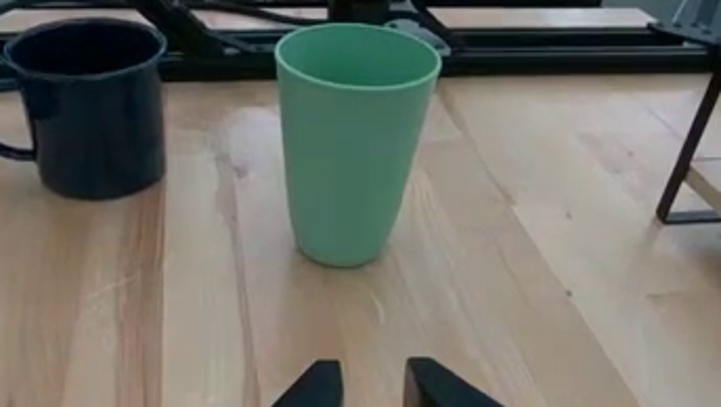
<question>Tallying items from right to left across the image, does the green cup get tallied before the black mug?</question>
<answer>yes</answer>
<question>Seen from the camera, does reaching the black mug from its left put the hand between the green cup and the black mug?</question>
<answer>no</answer>
